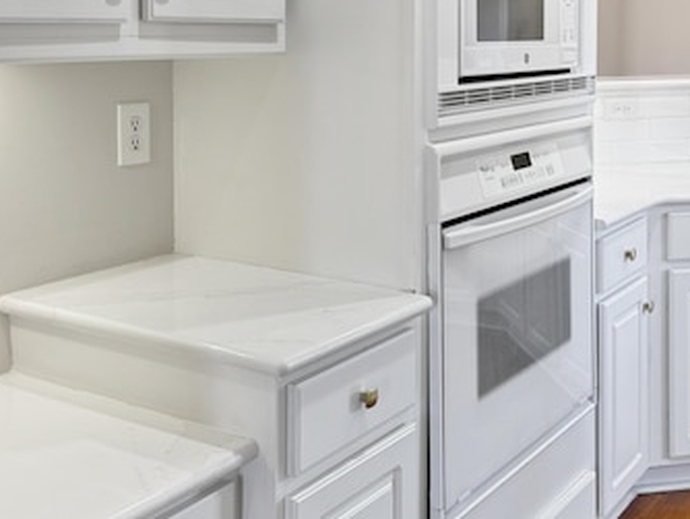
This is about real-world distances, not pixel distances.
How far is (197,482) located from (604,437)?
1637mm

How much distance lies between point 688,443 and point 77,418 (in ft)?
6.97

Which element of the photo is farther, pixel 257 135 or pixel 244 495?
pixel 257 135

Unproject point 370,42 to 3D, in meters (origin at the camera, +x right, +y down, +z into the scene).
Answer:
(0.04, -0.37, 2.03)

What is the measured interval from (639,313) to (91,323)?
5.78ft

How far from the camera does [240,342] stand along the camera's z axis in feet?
5.75

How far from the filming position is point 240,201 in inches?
89.1

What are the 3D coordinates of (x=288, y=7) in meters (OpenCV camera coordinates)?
(-0.10, -0.45, 2.12)

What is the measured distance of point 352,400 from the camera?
1.83 meters

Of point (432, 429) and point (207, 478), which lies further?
point (432, 429)

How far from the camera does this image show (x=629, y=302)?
3094 mm

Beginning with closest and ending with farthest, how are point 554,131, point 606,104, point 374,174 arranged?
point 374,174 → point 554,131 → point 606,104

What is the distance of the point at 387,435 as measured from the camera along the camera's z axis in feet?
6.40

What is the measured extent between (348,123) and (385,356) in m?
0.43

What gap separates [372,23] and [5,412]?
0.87 meters

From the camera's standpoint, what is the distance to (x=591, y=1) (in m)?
2.70

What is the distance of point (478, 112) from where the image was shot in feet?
7.18

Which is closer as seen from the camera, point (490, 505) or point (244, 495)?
point (244, 495)

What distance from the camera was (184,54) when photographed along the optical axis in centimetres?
182

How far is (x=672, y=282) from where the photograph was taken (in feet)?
10.8

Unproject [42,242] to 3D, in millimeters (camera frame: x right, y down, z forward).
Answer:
(-530, -29, 2114)

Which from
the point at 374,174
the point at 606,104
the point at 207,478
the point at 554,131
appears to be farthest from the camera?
the point at 606,104

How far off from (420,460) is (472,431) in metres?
0.18
